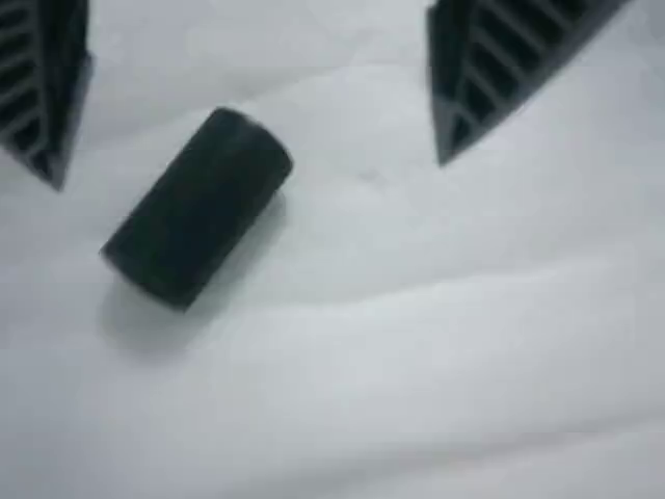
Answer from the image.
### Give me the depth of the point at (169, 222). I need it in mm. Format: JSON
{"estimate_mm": 170}

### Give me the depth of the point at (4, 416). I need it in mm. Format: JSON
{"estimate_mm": 237}

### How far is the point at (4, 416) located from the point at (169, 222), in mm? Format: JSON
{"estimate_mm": 160}

